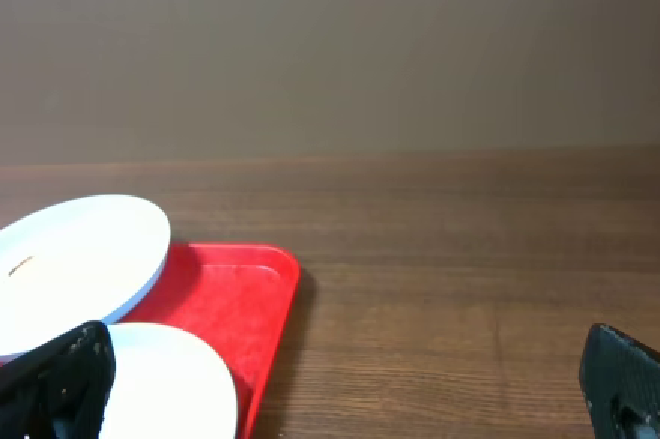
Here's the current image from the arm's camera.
**Question:** Should the hand be moved left or right to match up with the plates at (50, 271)?
**Answer:** Left.

**Question:** Along the gripper's pointing direction, how far is the fingertip plane from the plates? (in millimeters)
**Answer:** 275 millimetres.

